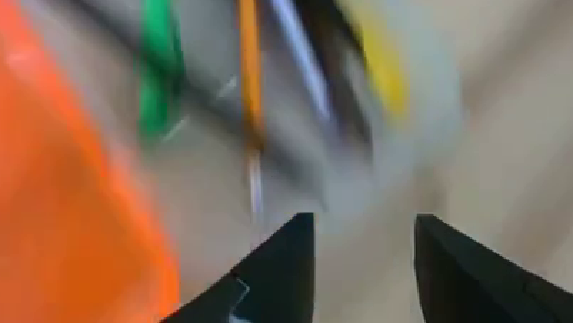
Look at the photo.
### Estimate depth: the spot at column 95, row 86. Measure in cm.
Approximately 21.8 cm.

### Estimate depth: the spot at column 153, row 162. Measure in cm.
Approximately 21.7 cm.

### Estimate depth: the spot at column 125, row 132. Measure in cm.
Approximately 21.7 cm.

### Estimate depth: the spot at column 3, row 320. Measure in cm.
Approximately 19.2 cm.

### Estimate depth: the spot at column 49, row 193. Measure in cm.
Approximately 20.4 cm.

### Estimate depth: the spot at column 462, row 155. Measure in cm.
Approximately 26.1 cm.

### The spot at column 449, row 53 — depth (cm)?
Approximately 27.3 cm.

